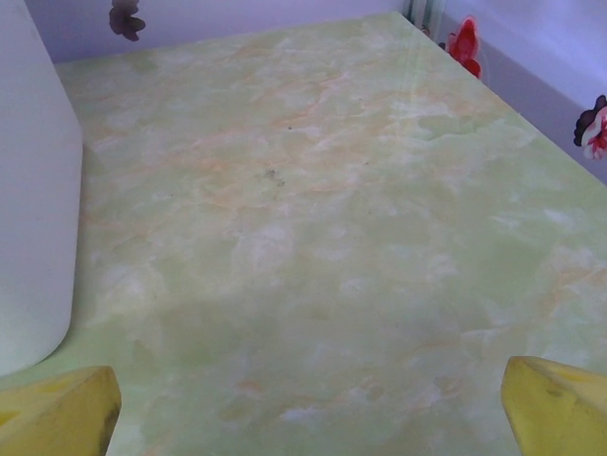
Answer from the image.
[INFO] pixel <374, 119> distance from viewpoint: 28 centimeters
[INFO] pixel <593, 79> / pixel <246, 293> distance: 30 centimeters
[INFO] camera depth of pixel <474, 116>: 28 centimeters
